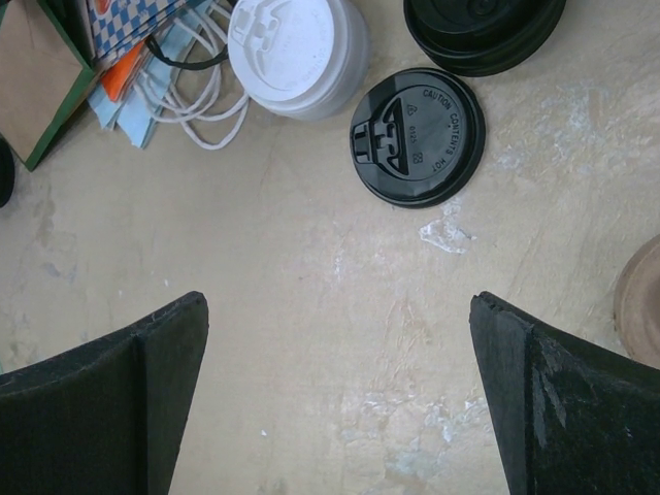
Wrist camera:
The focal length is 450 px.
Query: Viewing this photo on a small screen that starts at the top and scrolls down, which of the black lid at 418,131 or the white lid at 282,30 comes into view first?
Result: The white lid
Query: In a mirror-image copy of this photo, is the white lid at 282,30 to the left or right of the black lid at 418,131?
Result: Right
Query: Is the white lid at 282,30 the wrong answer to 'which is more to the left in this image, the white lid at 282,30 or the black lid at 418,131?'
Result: No
